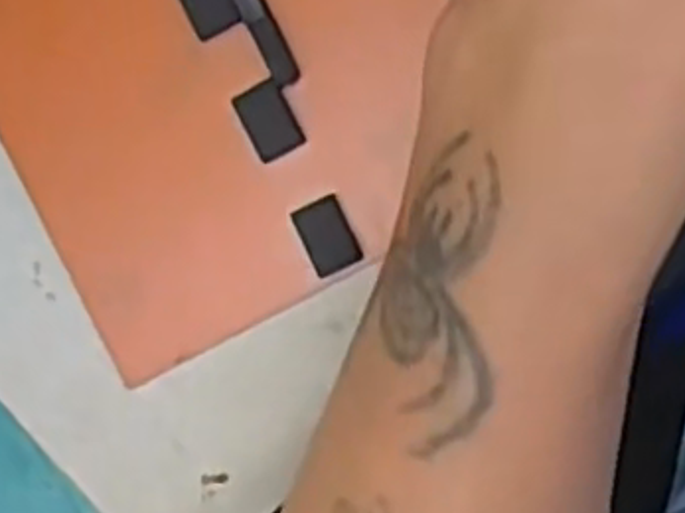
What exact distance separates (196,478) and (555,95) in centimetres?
12.7

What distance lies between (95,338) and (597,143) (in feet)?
0.433

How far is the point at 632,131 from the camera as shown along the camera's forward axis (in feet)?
0.610

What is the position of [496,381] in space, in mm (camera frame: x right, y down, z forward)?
(25, 20, 202)

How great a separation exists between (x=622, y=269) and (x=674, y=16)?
0.039 meters

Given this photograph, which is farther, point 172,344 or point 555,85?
point 172,344

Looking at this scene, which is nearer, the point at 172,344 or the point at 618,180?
the point at 618,180

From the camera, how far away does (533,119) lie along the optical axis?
7.58 inches

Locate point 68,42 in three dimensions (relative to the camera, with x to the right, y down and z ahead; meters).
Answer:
(-0.059, -0.046, 0.266)

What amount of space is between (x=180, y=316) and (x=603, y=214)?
11.0cm

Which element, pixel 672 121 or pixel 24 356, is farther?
pixel 24 356

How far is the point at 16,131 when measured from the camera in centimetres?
27.1

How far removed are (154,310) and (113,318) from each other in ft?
0.033

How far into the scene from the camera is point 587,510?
0.239 metres

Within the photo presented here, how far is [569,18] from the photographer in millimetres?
189

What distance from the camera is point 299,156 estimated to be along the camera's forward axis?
262 mm

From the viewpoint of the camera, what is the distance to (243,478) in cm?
27.3

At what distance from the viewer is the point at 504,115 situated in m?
0.195

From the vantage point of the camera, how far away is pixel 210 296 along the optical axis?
26.6cm

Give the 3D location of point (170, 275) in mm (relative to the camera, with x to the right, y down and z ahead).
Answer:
(-37, 4, 267)

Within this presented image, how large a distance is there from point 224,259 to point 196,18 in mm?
51
